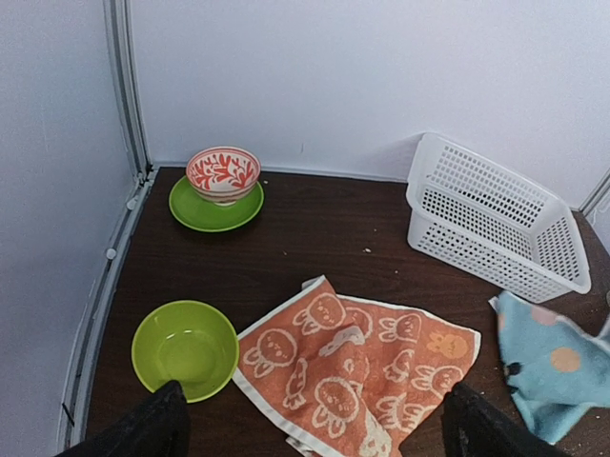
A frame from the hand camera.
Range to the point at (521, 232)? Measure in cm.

58.4 cm

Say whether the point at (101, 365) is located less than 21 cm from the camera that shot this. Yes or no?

no

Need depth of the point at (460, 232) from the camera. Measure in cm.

39.5 cm

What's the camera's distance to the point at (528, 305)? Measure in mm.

446 mm

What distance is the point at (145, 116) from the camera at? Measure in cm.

49.7 cm

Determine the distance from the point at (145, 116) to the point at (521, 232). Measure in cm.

77.9 cm

